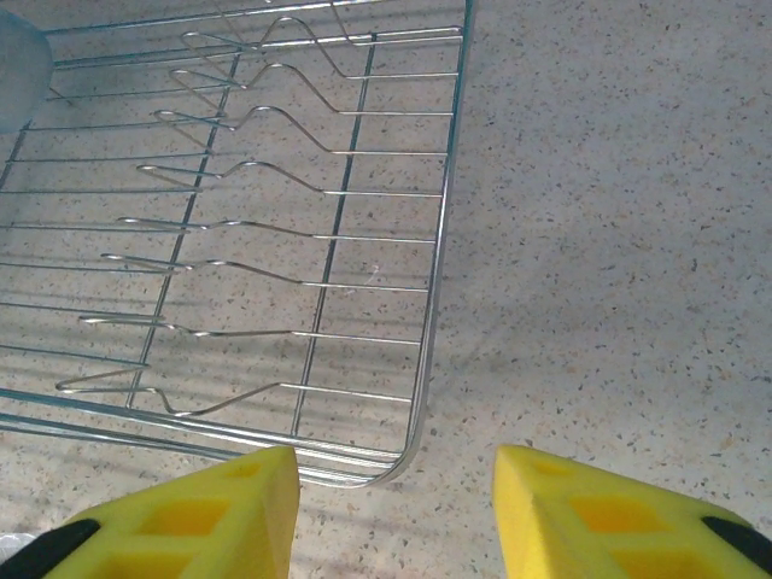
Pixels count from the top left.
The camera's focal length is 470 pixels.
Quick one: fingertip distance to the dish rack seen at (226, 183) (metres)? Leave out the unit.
0.311
